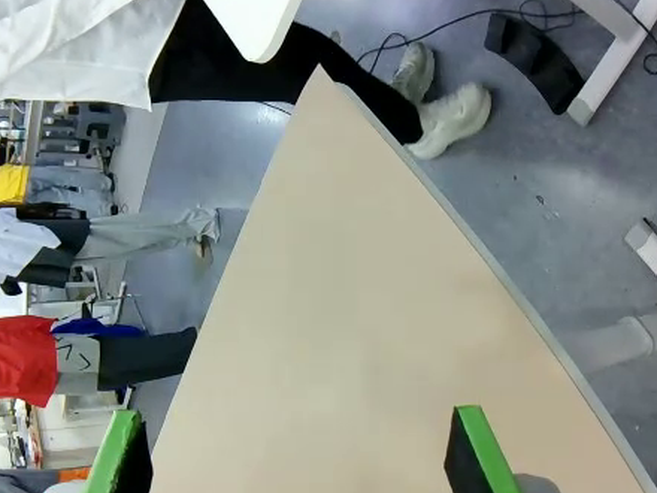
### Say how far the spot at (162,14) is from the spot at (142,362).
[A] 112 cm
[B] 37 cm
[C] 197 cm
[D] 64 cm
[C] 197 cm

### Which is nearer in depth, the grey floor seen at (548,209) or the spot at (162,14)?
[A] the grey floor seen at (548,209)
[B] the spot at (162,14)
[B] the spot at (162,14)

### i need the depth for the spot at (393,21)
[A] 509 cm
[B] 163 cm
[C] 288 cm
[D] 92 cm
[B] 163 cm

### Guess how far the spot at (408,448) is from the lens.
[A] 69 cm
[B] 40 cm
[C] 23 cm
[B] 40 cm

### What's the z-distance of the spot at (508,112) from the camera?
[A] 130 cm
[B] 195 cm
[A] 130 cm

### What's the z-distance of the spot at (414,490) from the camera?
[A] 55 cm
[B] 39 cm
[B] 39 cm

